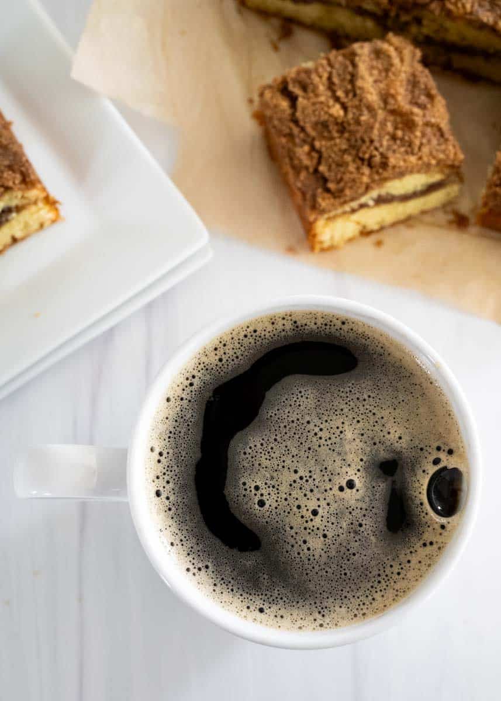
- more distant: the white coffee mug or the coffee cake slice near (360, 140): The coffee cake slice
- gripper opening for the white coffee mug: 8.2 cm
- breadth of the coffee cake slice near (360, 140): 5.7 cm
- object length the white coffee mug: 11.7 cm
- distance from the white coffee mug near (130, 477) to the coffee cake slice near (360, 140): 13.9 cm
